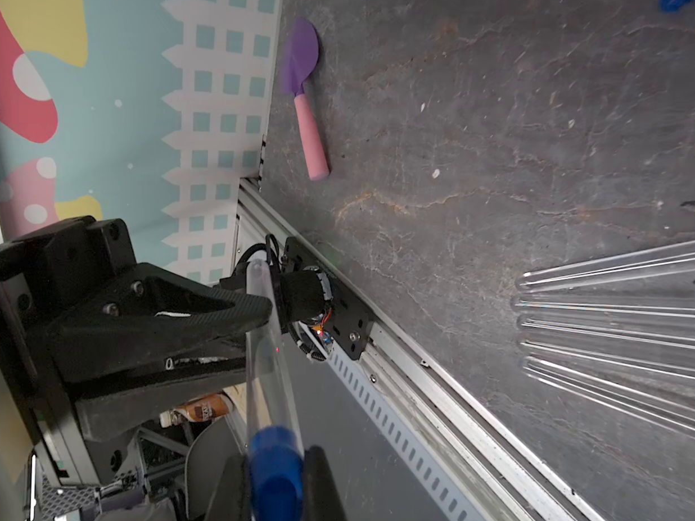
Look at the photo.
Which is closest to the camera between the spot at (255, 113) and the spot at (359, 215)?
The spot at (359, 215).

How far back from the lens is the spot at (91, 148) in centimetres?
52.7cm.

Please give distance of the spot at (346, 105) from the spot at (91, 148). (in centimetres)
40.0cm.

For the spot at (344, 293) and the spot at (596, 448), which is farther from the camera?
The spot at (344, 293).

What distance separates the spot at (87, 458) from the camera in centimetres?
13.2cm.

